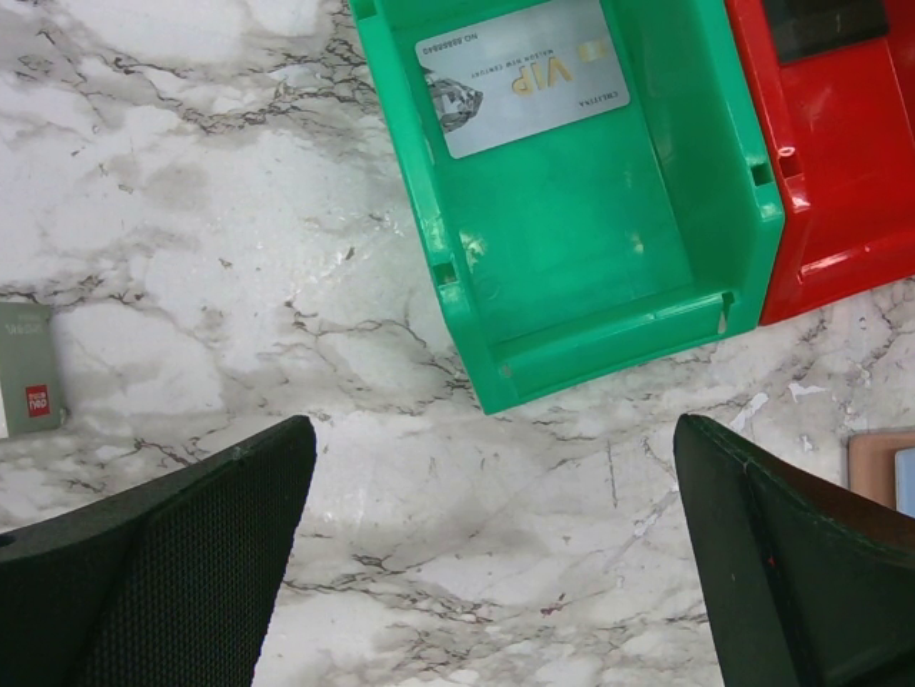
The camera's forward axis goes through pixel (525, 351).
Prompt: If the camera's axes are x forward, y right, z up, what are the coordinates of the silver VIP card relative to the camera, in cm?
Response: (28.0, 0.0, 12.5)

